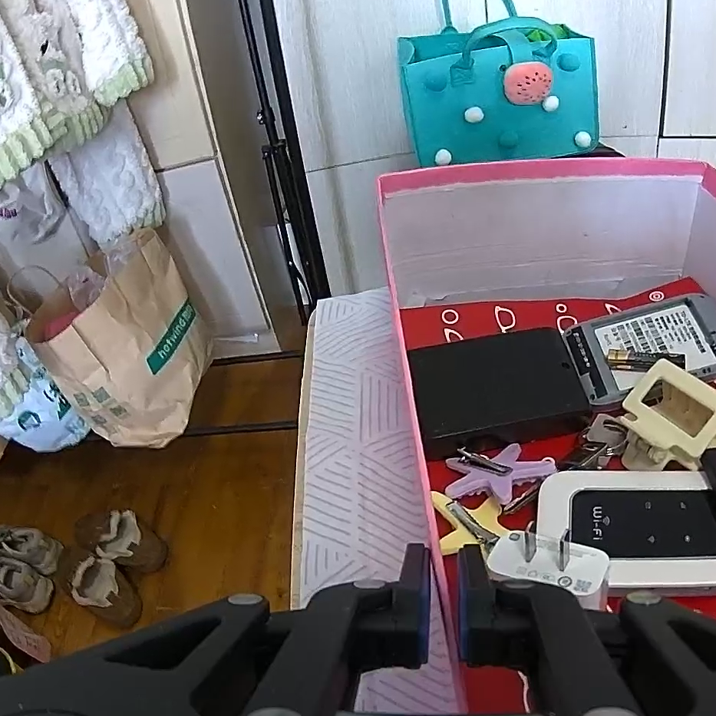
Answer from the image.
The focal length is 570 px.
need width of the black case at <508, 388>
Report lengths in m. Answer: 0.09 metres
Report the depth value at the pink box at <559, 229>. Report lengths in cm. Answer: 33 centimetres
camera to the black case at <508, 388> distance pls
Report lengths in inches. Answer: 12 inches
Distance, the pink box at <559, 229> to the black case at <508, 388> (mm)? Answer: 116 millimetres
